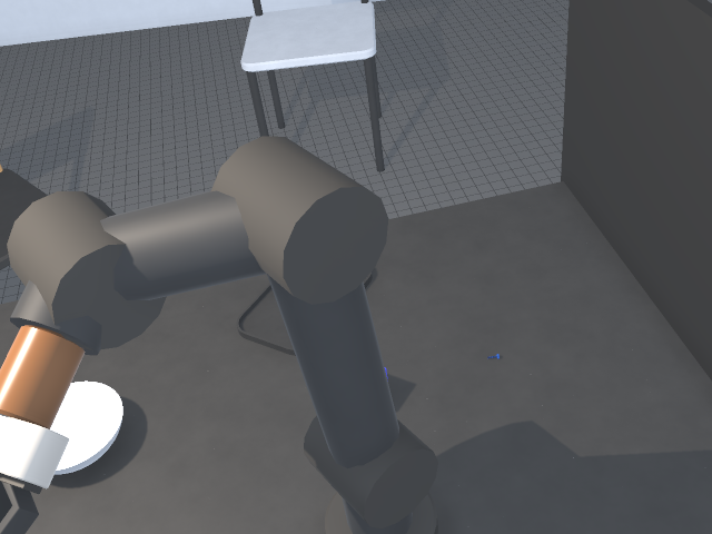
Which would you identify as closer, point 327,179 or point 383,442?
point 327,179

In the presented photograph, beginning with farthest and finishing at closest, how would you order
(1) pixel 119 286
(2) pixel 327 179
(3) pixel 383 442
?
(3) pixel 383 442
(1) pixel 119 286
(2) pixel 327 179

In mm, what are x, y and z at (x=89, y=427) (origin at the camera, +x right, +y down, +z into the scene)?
(-402, 242, 1238)

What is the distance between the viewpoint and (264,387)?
4.148ft

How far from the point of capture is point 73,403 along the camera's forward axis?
1255 mm

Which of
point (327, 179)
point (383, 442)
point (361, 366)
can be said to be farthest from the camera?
point (383, 442)

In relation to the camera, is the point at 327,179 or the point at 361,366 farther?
the point at 361,366

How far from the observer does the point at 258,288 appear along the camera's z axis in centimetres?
144.8

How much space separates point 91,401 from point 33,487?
0.60 meters

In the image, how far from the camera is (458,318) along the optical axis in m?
1.33

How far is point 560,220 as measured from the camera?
149.4 cm

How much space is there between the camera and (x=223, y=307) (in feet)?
4.66

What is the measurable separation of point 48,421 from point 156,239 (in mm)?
181

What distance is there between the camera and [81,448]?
3.964 ft

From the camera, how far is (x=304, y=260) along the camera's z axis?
65.6 cm

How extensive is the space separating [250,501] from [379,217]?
575 millimetres

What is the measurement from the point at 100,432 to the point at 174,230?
64.3 centimetres

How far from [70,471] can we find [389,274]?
60.7 cm

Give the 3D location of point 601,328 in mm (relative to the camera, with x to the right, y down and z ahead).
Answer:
(380, 96, 1275)

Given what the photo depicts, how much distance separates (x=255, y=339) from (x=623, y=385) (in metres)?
0.57

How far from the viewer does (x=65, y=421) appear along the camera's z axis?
1.25m

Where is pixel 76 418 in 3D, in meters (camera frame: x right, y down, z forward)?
(-0.426, 0.231, 1.251)

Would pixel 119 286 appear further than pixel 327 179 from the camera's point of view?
Yes
